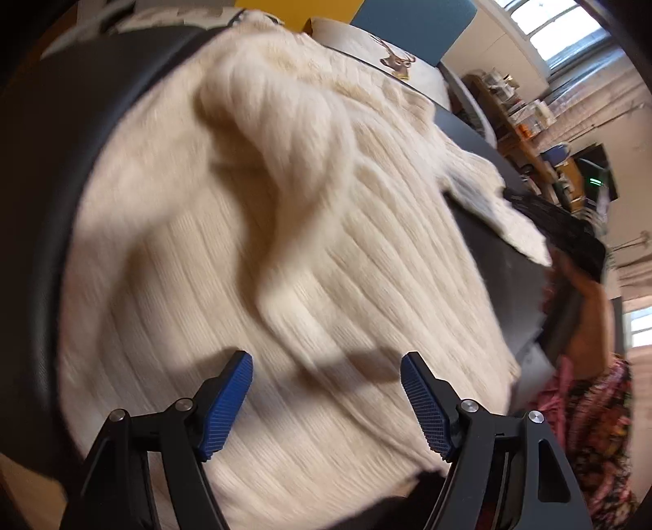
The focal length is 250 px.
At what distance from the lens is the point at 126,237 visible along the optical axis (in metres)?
0.10

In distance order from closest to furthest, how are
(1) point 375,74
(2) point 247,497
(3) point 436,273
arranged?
(2) point 247,497, (3) point 436,273, (1) point 375,74

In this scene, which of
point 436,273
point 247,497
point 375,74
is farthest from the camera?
point 375,74

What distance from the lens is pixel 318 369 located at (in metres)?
0.12

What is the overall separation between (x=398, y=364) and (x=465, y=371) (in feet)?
0.20

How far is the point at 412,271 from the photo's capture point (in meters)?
0.14

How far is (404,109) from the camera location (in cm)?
24.3

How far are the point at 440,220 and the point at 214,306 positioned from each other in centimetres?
15.4

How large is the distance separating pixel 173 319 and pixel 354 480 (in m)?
0.13

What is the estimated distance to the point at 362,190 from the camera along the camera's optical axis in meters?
0.14

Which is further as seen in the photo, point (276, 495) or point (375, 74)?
point (375, 74)

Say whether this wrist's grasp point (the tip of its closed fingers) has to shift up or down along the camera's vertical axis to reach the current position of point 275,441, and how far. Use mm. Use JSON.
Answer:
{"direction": "down", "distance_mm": 43}

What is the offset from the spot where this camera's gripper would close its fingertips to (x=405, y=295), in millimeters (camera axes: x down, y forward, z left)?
(-30, 2, -44)

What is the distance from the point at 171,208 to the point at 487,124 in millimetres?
831

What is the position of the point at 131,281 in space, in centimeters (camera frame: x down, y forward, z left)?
(-0.3, 9.7, 9.5)

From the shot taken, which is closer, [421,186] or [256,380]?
[256,380]

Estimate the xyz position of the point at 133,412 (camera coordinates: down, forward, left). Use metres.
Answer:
(0.060, 0.083, 0.093)

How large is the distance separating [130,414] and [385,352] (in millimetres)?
136

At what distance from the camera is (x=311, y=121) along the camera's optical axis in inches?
3.68

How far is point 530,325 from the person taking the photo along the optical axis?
0.28 m

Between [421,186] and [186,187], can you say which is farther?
[421,186]

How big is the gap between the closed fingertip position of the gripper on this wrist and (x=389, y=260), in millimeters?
61

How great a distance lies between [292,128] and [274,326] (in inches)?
3.60

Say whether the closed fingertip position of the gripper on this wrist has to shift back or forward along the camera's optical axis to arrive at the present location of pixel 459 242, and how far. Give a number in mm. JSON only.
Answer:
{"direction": "forward", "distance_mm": 33}

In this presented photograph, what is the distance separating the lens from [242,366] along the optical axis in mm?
101

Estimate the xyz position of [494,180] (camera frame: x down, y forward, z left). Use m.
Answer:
(-0.155, 0.280, -0.245)

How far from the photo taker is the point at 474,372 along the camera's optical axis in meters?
0.15
